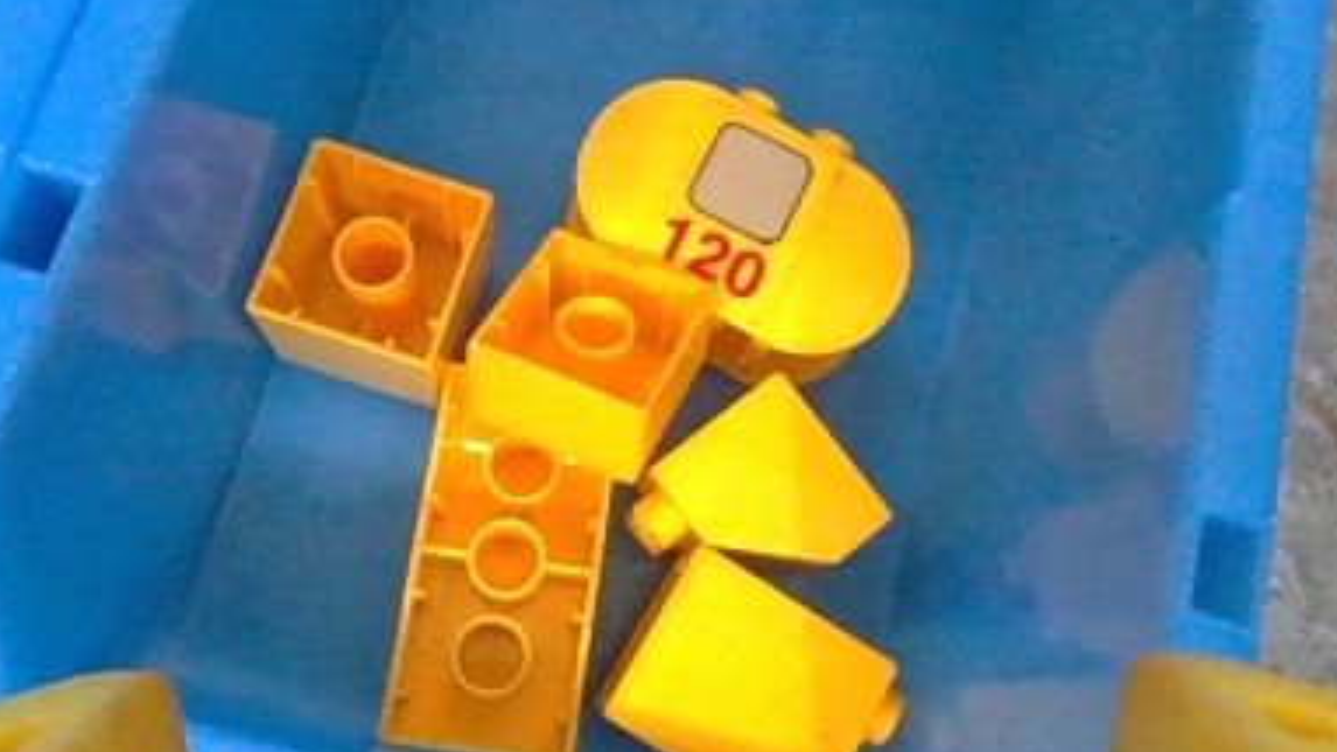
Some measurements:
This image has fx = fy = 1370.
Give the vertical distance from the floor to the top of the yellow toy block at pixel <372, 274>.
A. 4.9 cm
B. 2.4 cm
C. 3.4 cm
A
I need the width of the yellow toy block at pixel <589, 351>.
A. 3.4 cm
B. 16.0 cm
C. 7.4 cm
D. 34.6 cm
A
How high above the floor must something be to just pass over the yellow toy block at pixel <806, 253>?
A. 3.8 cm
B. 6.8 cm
A
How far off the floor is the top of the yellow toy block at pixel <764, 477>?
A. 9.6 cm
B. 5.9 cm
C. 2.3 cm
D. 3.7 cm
D
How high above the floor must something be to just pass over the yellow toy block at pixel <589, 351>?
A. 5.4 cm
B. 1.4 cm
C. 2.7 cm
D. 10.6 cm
A
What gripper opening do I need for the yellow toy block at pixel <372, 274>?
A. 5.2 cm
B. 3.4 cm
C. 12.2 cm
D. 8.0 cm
B
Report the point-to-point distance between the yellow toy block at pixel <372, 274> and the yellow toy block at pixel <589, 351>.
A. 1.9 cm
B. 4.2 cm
B
